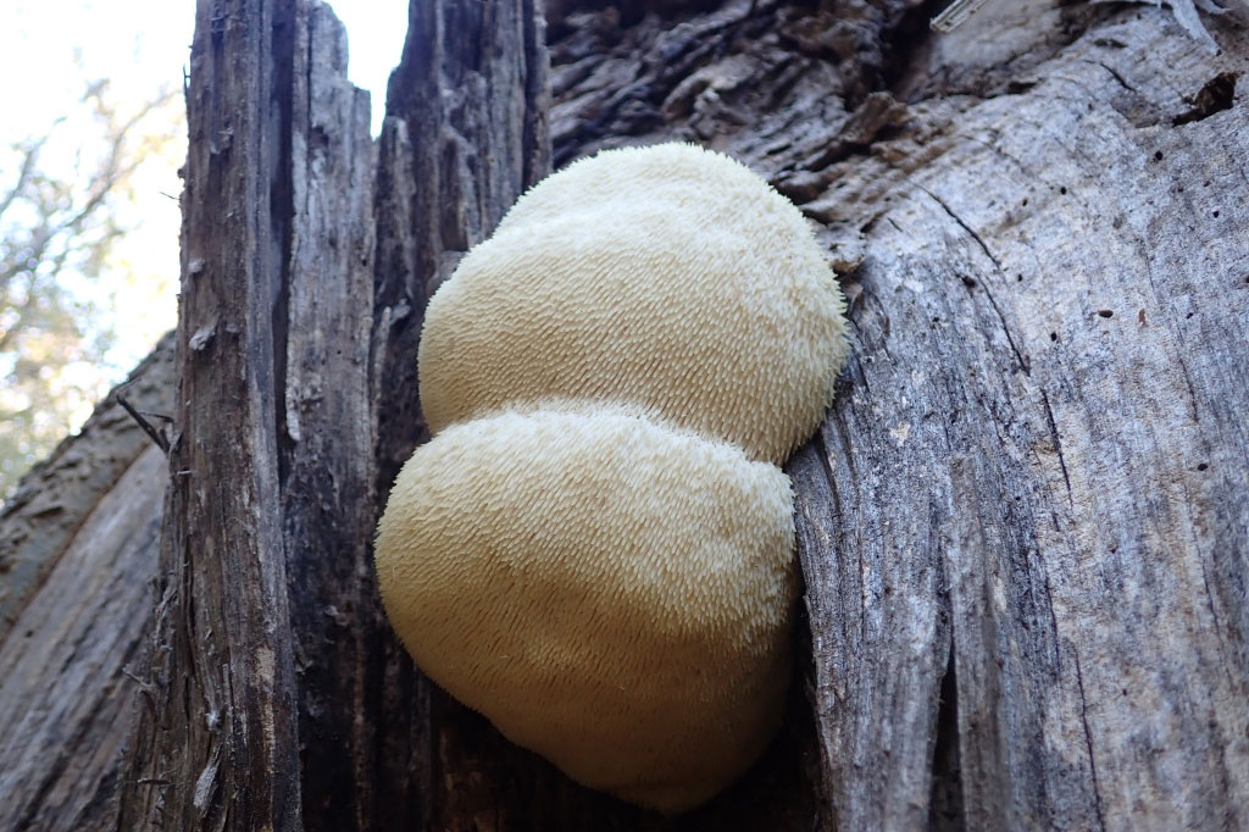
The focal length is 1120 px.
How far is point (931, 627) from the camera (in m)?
0.342
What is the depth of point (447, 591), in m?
0.375
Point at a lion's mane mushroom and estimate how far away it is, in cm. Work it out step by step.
Position in the image: (616, 470)
Edge pixels: (581, 780), (661, 145)
Size in the image = sqrt((661 - 581)^2 + (780 - 145)^2) = 640 px
Actual size: about 22.0 cm
Depth = focal length * actual size / size in the image = 1120 * 22.0 / 640 = 38.5 cm
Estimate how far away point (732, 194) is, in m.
0.422
